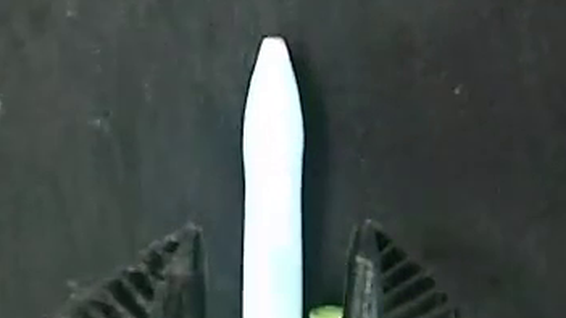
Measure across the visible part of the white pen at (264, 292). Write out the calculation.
Actual size ~ 1.1 cm
Edge pixels: (242, 292), (301, 294)
Apparent size = sqrt((301 - 242)**2 + (294 - 292)**2) = 59 px
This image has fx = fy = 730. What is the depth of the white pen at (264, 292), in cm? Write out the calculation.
Depth = focal length * actual size / apparent size = 730 * 1.1 / 59 = 13.6 cm
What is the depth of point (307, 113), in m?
0.141
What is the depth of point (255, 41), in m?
0.140
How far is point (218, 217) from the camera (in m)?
0.146
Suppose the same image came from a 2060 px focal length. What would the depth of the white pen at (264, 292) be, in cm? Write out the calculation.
Depth = focal length * actual size / apparent size = 2060 * 1.1 / 59 = 38.4 cm
